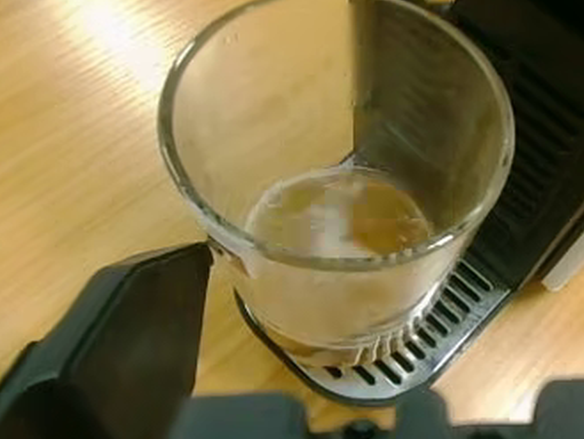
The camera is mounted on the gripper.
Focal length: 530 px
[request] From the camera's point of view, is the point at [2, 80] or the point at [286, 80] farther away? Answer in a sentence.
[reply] Of the two, the point at [286, 80] and the point at [2, 80], the farther is the point at [2, 80].
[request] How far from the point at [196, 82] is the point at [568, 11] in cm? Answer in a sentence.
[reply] The actual distance between the point at [568, 11] and the point at [196, 82] is close to 7.8 centimeters.
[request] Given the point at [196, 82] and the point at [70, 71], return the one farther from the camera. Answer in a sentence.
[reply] Between the point at [196, 82] and the point at [70, 71], the one lying at greater depth is the point at [70, 71].
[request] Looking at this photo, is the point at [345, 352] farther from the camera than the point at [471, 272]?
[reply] No
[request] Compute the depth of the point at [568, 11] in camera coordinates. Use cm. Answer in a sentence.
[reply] The estimated depth of the point at [568, 11] from the camera is 10.0 centimeters.
